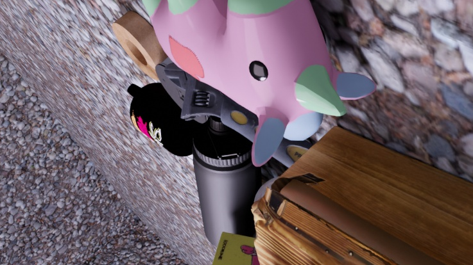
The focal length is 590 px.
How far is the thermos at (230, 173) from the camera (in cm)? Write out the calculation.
Edge pixels: (218, 120), (237, 234)
Real size parallel to the image plane ≈ 15.2 cm
Size in pixels = √((237 − 218)² + (234 − 120)²) = 116 px
Distance from the camera = focal length × real size / size in pixels = 590 × 15.2 / 116 = 77.3 cm
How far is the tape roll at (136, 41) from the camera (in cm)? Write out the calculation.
Edge pixels: (117, 19), (158, 78)
Real size parallel to the image plane ≈ 9.9 cm
Size in pixels = √((158 − 117)² + (78 − 19)²) = 72 px
Distance from the camera = focal length × real size / size in pixels = 590 × 9.9 / 72 = 81.1 cm
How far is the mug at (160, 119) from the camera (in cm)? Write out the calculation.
Edge pixels: (127, 88), (192, 152)
Real size parallel to the image plane ≈ 13.3 cm
Size in pixels = √((192 − 127)² + (152 − 88)²) = 91 px
Distance from the camera = focal length × real size / size in pixels = 590 × 13.3 / 91 = 86.2 cm
